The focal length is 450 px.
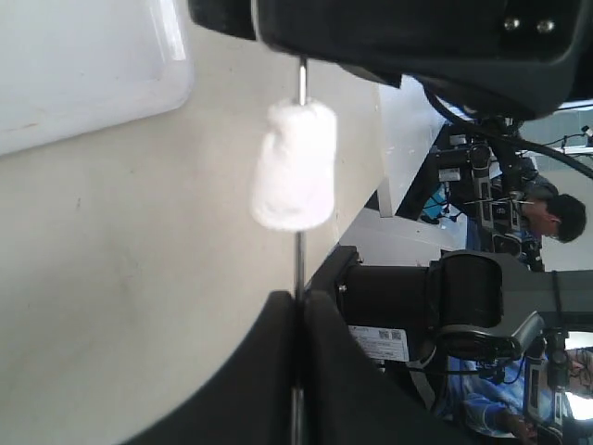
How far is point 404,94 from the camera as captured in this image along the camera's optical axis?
3.474 feet

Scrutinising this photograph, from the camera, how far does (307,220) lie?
4.08 inches

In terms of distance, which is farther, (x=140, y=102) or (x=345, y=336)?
(x=140, y=102)

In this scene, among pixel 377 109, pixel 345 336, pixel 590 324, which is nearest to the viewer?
pixel 345 336

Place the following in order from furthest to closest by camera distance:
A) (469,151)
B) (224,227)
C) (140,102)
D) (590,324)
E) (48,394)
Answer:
(469,151)
(590,324)
(224,227)
(140,102)
(48,394)

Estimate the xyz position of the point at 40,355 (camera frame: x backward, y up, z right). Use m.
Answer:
(-0.194, -0.065, -0.107)

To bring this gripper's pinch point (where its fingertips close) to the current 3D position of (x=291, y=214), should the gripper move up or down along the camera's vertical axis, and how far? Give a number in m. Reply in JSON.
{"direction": "up", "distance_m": 0.029}

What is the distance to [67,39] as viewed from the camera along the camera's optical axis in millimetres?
217

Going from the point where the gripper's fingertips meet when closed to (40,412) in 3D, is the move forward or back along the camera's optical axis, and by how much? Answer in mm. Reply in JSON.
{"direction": "forward", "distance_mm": 72}

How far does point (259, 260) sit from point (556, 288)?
10.42 inches

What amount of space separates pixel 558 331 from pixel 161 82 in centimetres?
39.4

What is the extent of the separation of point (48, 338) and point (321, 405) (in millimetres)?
171

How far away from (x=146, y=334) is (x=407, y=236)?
4.629 feet

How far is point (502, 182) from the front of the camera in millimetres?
1424

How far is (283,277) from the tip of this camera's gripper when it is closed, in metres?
0.296

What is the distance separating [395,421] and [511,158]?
1.509 metres

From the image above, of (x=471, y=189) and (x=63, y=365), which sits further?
(x=471, y=189)

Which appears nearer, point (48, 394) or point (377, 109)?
point (48, 394)

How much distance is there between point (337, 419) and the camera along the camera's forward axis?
0.064m

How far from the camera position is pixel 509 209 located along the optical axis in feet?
4.569

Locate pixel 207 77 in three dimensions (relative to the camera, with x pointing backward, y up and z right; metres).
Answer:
(-0.324, 0.088, -0.062)

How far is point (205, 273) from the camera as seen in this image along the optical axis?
0.304 meters

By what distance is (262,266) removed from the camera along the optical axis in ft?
1.241

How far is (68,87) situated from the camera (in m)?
0.215

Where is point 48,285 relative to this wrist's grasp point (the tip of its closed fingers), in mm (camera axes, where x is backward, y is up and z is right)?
(-80, -4, -108)

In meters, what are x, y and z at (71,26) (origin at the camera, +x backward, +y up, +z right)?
(-0.220, 0.084, -0.107)

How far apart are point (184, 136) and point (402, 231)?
1.388m
